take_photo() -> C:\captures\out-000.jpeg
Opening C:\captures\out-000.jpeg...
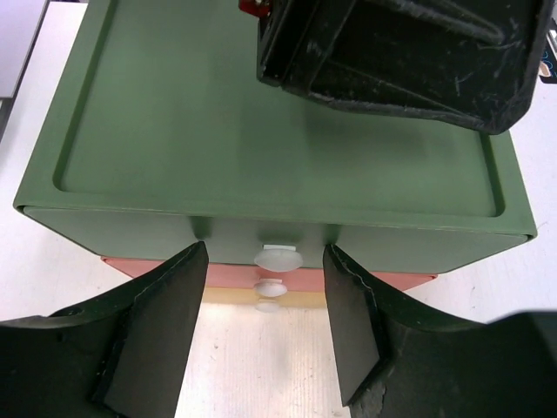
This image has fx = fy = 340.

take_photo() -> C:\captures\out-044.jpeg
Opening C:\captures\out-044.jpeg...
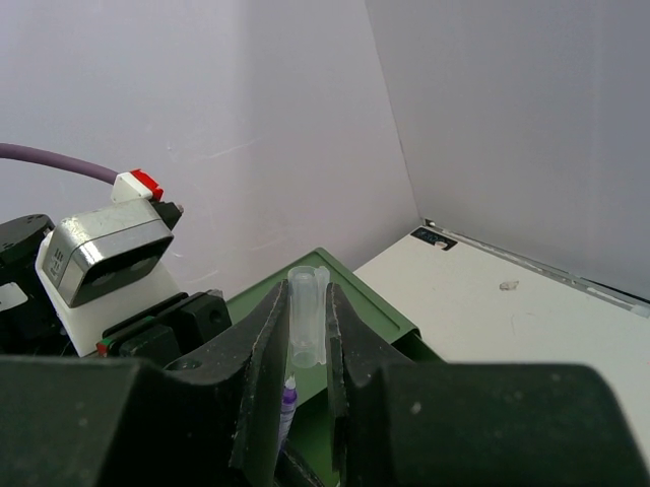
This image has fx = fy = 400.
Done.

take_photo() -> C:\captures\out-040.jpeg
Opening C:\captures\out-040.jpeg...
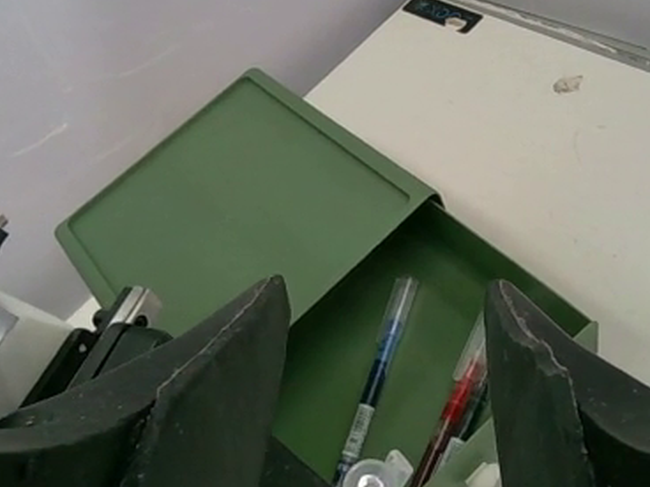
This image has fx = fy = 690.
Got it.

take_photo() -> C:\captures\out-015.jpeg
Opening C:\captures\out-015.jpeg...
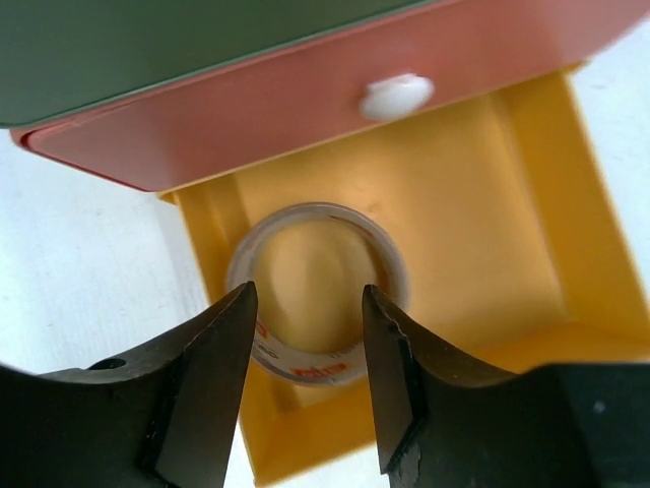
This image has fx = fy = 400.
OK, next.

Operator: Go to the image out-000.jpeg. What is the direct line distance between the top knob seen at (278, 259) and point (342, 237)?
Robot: ~3.1 cm
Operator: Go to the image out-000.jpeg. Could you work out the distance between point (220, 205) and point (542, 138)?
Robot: roughly 46.4 cm
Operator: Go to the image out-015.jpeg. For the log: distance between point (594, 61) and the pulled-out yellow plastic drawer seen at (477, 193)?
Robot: Looks like 10.7 cm.
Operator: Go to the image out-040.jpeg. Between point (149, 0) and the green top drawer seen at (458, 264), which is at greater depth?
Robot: point (149, 0)
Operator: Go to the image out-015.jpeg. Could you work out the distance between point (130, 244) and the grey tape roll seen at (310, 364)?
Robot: Approximately 12.5 cm.
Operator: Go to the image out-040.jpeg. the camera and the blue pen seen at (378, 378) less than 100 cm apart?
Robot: Yes
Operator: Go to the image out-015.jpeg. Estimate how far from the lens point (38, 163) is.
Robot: Maybe 23.3 cm.
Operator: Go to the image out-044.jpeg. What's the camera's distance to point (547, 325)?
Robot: I'd estimate 56.6 cm.
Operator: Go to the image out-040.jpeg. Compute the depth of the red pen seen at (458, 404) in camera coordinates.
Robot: Estimated at 38.3 cm.
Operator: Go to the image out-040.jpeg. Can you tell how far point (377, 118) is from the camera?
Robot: Point (377, 118) sits about 75.7 cm away.
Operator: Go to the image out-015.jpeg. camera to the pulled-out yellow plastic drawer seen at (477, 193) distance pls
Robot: The depth is 23.1 cm.
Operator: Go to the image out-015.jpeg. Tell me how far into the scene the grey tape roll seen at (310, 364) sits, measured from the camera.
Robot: It's 21.4 cm away.
